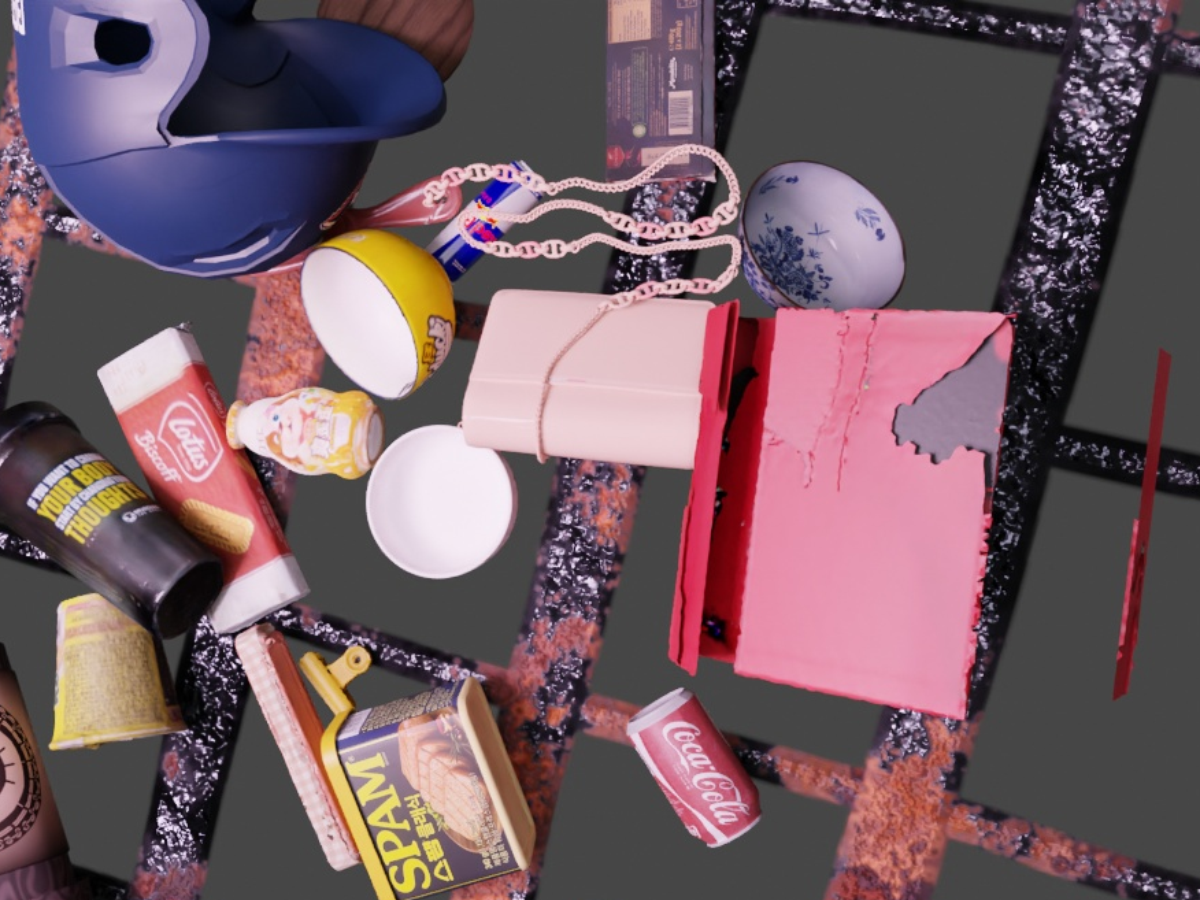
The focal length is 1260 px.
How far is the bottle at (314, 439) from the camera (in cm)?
89.9
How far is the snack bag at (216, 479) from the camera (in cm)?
93.5
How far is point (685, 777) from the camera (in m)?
0.81
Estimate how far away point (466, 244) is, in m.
0.86
